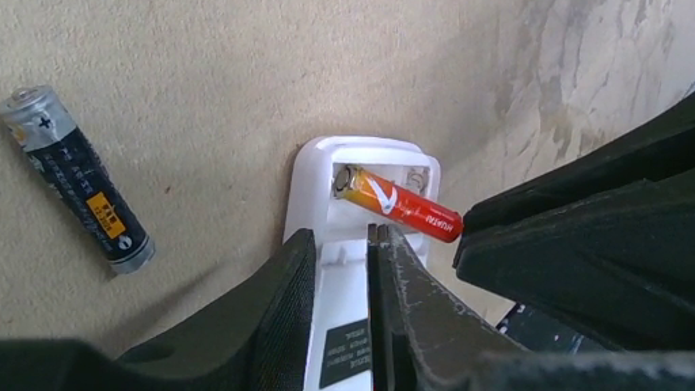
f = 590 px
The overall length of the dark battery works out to 1.7 inches.
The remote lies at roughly 6.1 inches from the camera.
